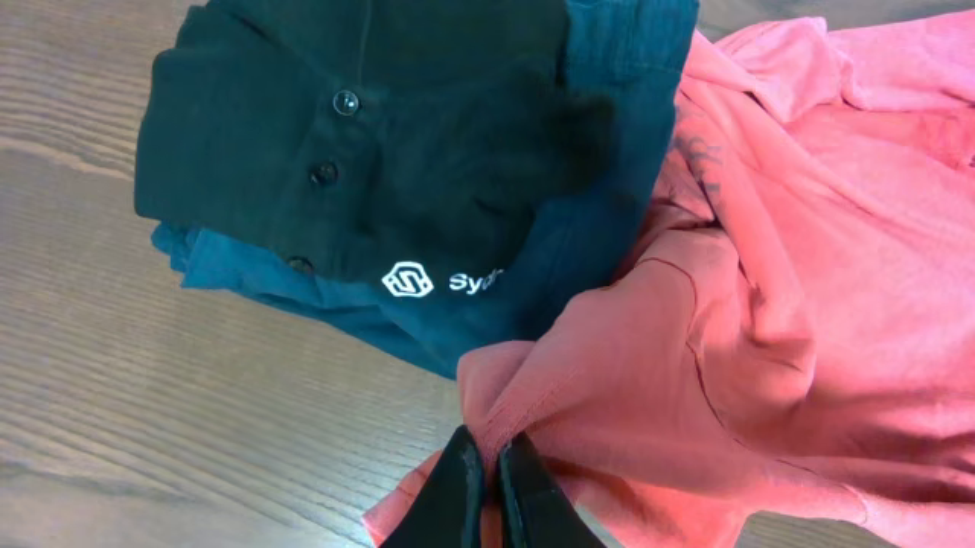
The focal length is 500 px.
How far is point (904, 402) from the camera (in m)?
0.28
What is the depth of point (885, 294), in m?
0.30
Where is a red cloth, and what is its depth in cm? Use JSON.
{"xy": [739, 385], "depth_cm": 26.5}
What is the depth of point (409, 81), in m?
0.24
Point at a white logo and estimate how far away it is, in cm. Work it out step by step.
Location: (407, 282)
Opposite edges: (394, 266), (423, 295)
Span in the image = sqrt((423 - 394)^2 + (295 - 266)^2) = 41 px
Actual span ≈ 2.0 cm
Distance from the camera = focal length * actual span / span in the image = 500 * 2.0 / 41 = 24.4 cm
